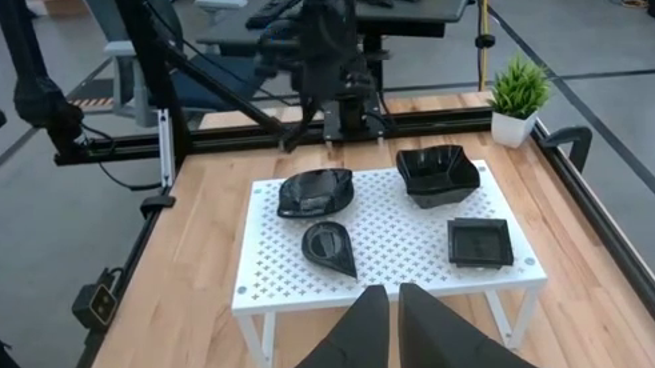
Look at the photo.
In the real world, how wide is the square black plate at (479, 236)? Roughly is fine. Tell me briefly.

About 6 centimetres across.

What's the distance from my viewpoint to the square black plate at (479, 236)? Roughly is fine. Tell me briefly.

About 46 centimetres from the camera.

